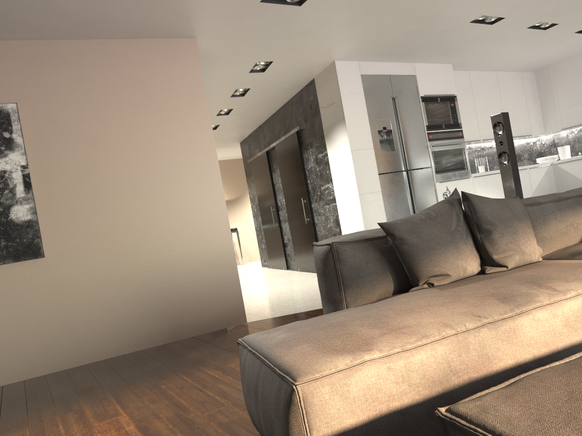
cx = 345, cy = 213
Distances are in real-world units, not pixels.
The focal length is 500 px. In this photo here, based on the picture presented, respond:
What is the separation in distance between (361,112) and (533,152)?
4.04 m

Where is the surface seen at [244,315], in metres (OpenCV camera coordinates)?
(-0.88, 0.89, 4.32)

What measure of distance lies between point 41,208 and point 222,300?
60.7 inches

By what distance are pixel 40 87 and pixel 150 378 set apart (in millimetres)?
2384

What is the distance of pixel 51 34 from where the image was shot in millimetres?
3760

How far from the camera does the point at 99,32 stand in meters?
3.88

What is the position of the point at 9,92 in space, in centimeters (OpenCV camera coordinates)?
(-250, -90, 372)

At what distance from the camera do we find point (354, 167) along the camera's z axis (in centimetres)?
566

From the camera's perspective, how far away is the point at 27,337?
12.0 ft

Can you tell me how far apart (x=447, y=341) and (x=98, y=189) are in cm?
335

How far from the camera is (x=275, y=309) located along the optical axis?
472 centimetres

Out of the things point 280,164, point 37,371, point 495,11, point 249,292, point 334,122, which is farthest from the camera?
point 280,164

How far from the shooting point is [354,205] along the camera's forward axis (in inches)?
228

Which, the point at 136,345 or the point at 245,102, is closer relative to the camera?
the point at 136,345

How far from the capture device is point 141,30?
13.0 feet

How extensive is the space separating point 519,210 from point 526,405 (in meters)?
1.62

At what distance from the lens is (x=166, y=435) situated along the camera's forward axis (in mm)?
2110

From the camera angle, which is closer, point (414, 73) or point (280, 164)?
point (414, 73)

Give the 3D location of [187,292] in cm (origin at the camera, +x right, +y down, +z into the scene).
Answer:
(-131, 66, 414)

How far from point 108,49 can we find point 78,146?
2.72 feet

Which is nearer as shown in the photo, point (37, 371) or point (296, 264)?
point (37, 371)

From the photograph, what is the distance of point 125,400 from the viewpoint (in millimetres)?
2707

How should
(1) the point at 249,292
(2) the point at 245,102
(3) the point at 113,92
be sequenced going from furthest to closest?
1. (2) the point at 245,102
2. (1) the point at 249,292
3. (3) the point at 113,92
